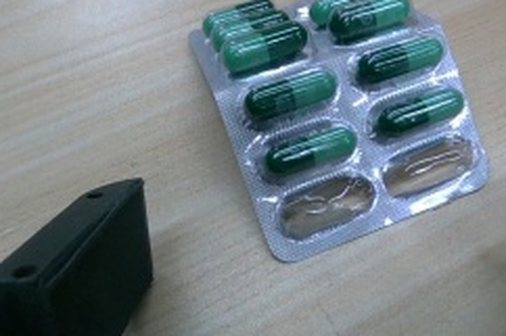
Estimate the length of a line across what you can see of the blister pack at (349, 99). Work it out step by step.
True span ≈ 5.8 cm
Opposite edges: (232, 145), (454, 60)
Span in pixels = √((454 − 232)² + (145 − 60)²) = 238 px
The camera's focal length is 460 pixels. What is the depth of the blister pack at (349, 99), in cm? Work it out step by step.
Depth = focal length × true span / span in pixels = 460 × 5.8 / 238 = 11.2 cm
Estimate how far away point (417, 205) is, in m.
0.11
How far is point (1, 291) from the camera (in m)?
0.06
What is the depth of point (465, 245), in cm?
10.7
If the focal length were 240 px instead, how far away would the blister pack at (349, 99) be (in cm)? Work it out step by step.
Depth = focal length × true span / span in pixels = 240 × 5.8 / 238 = 5.8 cm
